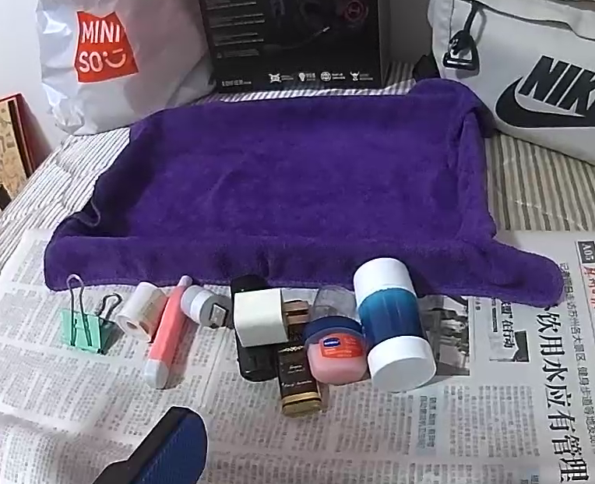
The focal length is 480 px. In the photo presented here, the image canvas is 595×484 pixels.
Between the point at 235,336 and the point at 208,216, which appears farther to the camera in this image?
the point at 208,216

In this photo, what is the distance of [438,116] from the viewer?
1.375 ft

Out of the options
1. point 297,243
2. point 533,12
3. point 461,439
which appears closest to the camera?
point 461,439

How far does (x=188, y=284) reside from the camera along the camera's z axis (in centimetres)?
34.3

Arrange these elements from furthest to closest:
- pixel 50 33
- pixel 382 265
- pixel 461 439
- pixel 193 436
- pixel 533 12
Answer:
pixel 50 33 > pixel 533 12 > pixel 382 265 > pixel 461 439 > pixel 193 436

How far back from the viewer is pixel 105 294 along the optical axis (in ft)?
1.20

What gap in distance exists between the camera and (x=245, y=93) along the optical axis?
1.912 ft

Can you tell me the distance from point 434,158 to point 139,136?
0.30 m

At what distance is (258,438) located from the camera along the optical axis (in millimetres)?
251

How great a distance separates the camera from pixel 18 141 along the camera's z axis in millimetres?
815

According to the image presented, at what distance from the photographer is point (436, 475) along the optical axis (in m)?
0.21

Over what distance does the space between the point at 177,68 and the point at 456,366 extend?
1.548 feet

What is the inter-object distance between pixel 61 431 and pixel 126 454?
60 mm

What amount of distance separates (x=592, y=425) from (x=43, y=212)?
54.1cm

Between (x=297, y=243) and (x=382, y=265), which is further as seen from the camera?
(x=297, y=243)

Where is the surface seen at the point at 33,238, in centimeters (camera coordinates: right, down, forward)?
(-27.3, -0.8, 43.7)

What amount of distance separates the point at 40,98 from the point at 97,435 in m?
0.74

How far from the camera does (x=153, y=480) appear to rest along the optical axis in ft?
0.28

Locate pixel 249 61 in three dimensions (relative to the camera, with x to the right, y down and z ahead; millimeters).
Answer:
(-66, -216, 551)

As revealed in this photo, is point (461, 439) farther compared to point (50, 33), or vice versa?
point (50, 33)

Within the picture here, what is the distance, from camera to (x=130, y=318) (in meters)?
0.31

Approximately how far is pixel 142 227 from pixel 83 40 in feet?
0.87

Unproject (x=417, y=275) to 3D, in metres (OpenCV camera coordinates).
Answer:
(0.076, 0.021, 0.296)
